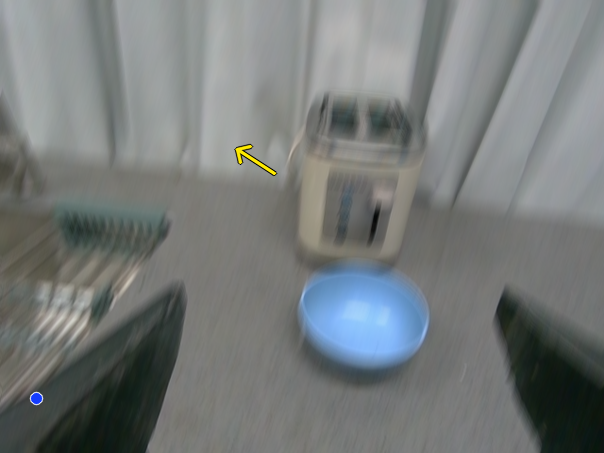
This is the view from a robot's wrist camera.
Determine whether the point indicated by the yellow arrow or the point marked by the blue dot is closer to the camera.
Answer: The point marked by the blue dot
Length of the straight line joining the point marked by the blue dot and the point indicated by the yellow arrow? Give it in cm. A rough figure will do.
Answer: 71 centimeters
